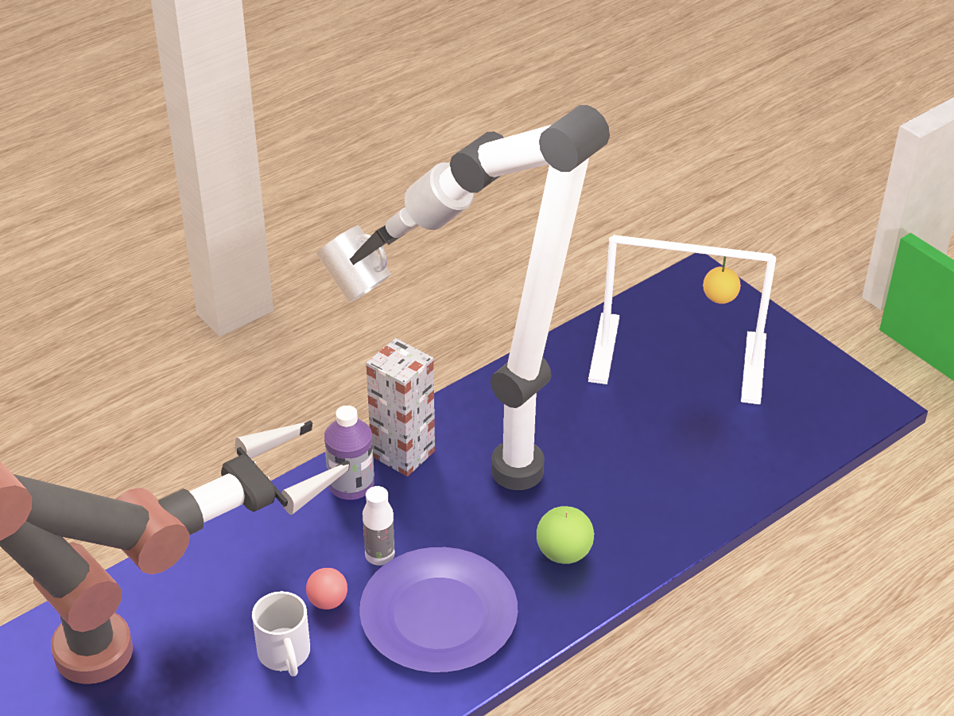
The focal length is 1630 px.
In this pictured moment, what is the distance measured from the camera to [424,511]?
7.846 feet

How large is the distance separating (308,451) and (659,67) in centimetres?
172.6

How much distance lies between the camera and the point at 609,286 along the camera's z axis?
2.551 metres

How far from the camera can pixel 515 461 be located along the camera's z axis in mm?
2401

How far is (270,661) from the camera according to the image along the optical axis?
216.9cm

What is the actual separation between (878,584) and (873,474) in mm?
297

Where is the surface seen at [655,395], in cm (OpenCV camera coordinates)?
(28.2, 6.0, 257.5)

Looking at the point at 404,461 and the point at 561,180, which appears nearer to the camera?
the point at 561,180

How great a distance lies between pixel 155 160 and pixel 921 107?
6.717 ft

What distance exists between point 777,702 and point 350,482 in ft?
3.437

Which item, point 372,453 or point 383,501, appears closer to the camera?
point 383,501

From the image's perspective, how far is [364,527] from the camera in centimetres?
227.8

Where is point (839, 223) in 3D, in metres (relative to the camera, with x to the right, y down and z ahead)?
(0.897, -0.331, 4.026)

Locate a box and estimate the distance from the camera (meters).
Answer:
(401, 406), 2.346 meters

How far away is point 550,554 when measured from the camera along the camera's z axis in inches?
90.03

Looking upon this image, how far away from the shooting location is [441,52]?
459.1cm

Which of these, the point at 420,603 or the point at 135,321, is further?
the point at 135,321

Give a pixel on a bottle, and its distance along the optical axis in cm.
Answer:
(378,527), 226.0 cm

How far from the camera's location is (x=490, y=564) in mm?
2298
